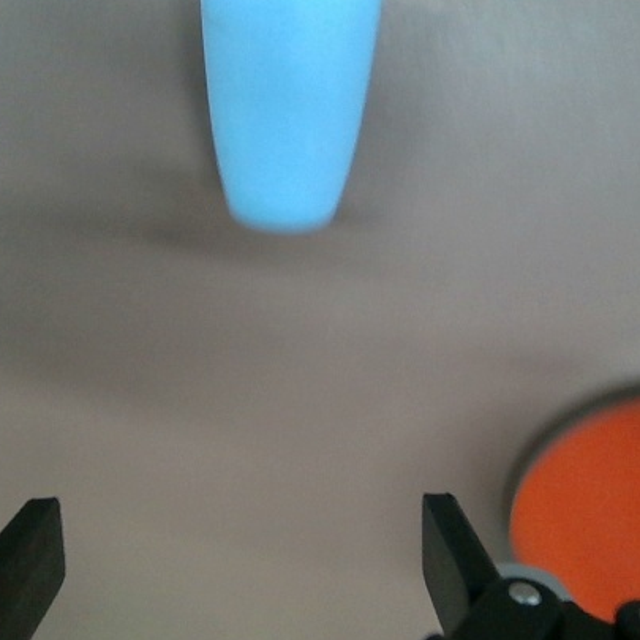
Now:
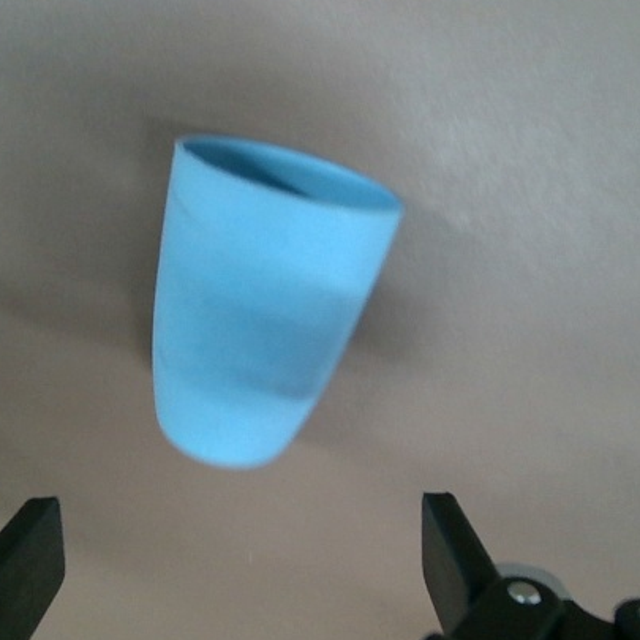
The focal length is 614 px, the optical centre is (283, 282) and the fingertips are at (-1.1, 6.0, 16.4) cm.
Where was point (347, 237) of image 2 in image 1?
[341, 10]
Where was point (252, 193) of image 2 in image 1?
out of view
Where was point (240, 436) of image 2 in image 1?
[299, 196]
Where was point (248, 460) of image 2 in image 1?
[305, 220]
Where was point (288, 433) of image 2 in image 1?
[333, 195]
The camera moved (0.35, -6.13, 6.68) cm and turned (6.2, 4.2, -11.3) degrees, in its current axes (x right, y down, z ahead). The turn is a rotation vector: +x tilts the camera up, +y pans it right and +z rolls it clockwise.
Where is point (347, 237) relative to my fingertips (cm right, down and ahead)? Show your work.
Match in image 1: (341, 10)
Lens distortion: small
With the camera's turn undone = (341, 10) rotated by (-6.2, -4.2, 11.3) degrees = (338, 99)
Disparity in y = 99 - 237 = -138 px
Pixels from centre = 99 - 282 = -183 px
Depth = (focal length * move down - pixels from centre * move ahead) / disparity = (614 * (-6.13) - (-183) * 6.68) / (-138) = (-3763.82 - (-1222.44)) / (-138) = -2541.38 / (-138) = 18.4 cm
Right of the camera = (x - centre x) * depth / focal length = (347 - 283) * 18.4 / 614 = 1.9 cm
Down from the camera = (y - centre y) * depth / focal length = (237 - 282) * 18.4 / 614 = -1.3 cm
From the fingertips = (right, down, depth) - fingertips = (1.9, -1.3, 18.4) - (-1.1, 6.0, 16.4) = (3.0, -7.3, 2.0) cm
Between the fingers? no
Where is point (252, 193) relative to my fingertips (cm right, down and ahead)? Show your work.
Match in image 1: out of view, so can't triangulate
Depth ~ 17.0 cm
Right of the camera = (x - centre x) * depth / focal length = (252 - 283) * 17.0 / 614 = -0.9 cm
Down from the camera = (y - centre y) * depth / focal length = (193 - 282) * 17.0 / 614 = -2.5 cm
From the fingertips = (right, down, depth) - fingertips = (-0.9, -2.5, 17.0) - (-1.1, 6.0, 16.4) = (0.2, -8.5, 0.6) cm
Between the fingers? no
